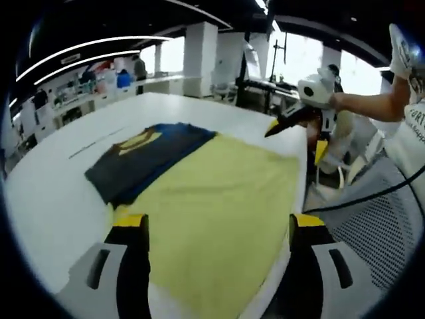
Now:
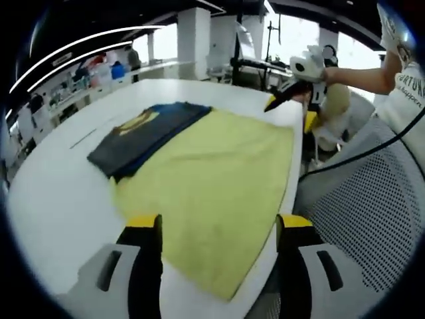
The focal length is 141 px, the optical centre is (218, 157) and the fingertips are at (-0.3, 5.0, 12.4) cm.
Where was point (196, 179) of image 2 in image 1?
[197, 215]
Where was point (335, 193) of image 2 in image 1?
[339, 230]
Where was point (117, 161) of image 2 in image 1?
[115, 185]
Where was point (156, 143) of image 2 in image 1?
[156, 169]
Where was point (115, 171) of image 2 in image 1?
[113, 197]
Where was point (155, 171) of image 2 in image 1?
[155, 202]
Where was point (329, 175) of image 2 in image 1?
[333, 213]
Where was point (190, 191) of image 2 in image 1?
[190, 228]
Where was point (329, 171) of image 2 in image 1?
[334, 211]
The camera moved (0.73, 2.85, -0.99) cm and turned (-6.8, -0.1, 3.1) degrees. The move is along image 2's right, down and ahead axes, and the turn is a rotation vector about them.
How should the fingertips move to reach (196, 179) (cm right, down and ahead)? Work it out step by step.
Same point in image 1: (197, 215)
Lens distortion: too large to triangulate
Estimated depth ≈ 20.7 cm
Right of the camera ≈ -3.2 cm
Down from the camera ≈ 3.4 cm
From the fingertips = (right, down, depth) − fingertips = (-3.2, 3.4, 20.7) − (-0.3, 5.0, 12.4) = (-2.9, -1.6, 8.3) cm
Is that point where the fingertips would close? no
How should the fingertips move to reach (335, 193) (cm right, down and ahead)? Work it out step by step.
Same point in image 1: (339, 230)
Lens distortion: too large to triangulate
Estimated depth ≈ 13.0 cm
Right of the camera ≈ 15.1 cm
Down from the camera ≈ 4.6 cm
From the fingertips = (right, down, depth) − fingertips = (15.1, 4.6, 13.0) − (-0.3, 5.0, 12.4) = (15.4, -0.4, 0.6) cm
Is that point where the fingertips would close? no
